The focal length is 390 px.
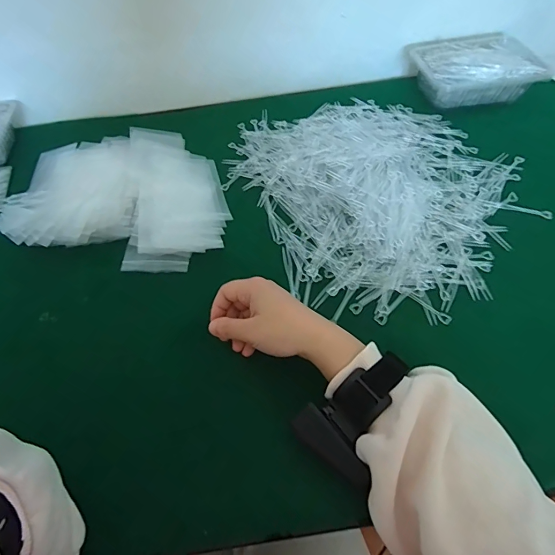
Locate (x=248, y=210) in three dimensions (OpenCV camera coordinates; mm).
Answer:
(-39, -90, 509)

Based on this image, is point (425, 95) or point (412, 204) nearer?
point (412, 204)

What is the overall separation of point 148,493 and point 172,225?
1.037 ft

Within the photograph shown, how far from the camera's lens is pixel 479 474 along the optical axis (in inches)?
11.62

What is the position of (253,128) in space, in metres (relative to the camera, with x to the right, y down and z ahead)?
(-0.039, -0.239, 0.596)

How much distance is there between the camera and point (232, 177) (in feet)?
1.775

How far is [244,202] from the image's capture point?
0.516 m

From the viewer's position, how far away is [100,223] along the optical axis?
0.461 m

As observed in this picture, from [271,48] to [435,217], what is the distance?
556 mm

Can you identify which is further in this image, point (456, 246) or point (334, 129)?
point (334, 129)

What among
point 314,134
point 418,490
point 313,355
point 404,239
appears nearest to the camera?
point 418,490

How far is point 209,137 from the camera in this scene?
59.1 centimetres

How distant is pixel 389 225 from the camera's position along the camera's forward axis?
1.498 feet

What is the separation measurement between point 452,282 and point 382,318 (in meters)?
0.093

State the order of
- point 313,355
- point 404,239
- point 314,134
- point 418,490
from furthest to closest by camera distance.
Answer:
point 314,134
point 404,239
point 313,355
point 418,490

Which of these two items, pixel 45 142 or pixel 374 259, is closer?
pixel 374 259

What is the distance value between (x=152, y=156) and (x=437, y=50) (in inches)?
19.33

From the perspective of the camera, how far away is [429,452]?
0.987 ft

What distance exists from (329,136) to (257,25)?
0.384 meters

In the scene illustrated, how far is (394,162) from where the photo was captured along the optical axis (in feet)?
1.716

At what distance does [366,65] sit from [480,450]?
810 mm

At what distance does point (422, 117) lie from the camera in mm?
607

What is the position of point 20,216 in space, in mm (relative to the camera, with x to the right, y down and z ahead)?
(-334, -79, 467)
